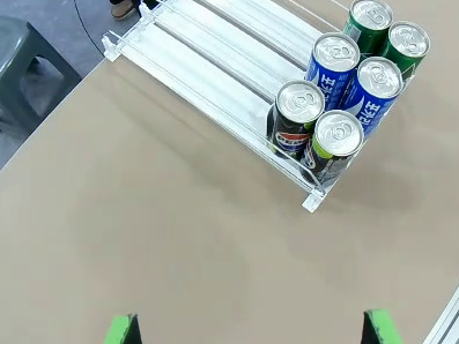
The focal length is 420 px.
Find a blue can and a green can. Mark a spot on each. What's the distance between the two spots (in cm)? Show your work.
Blue can: pixel (334, 60), depth ≈ 42.1 cm
Green can: pixel (370, 15), depth ≈ 44.1 cm
Offset in the image plane ≈ 8.2 cm
Depth offset = 44.1 − 42.1 = 2.0 cm
Distance = √(offset in the image plane² + depth offset²) = √(8.2² + 2.0²) = 8.4 cm
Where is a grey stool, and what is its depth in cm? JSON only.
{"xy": [2, 46], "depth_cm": 111.1}
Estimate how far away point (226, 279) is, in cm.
49.7
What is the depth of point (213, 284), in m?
0.495
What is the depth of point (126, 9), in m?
1.546
